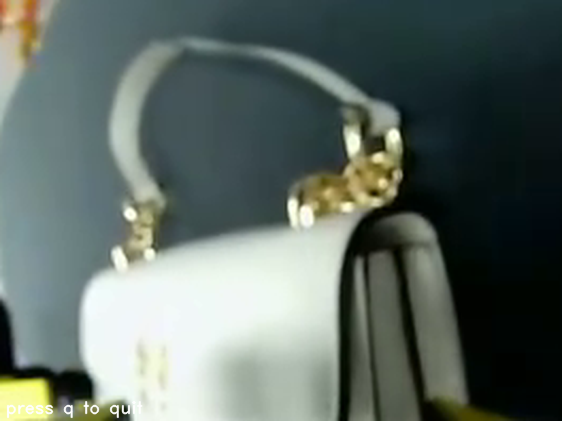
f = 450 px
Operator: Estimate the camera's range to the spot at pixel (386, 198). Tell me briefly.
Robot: 13.1 centimeters, roughly.
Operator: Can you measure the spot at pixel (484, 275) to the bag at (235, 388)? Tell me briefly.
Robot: Roughly 8.1 centimeters in a straight line.
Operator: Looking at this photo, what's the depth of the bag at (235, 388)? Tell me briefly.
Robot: Maybe 12.3 centimeters.
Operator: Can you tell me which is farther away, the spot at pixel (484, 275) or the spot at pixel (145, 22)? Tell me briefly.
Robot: The spot at pixel (145, 22) is farther.
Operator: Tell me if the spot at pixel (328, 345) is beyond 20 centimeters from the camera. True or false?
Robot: false
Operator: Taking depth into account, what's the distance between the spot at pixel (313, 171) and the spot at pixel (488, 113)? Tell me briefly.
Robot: Looks like 7.1 centimeters.
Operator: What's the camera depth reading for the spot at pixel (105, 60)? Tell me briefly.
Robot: About 30.1 centimeters.
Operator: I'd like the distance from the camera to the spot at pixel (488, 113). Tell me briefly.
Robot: Estimated at 11.9 centimeters.
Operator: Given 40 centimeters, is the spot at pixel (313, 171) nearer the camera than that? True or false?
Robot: true
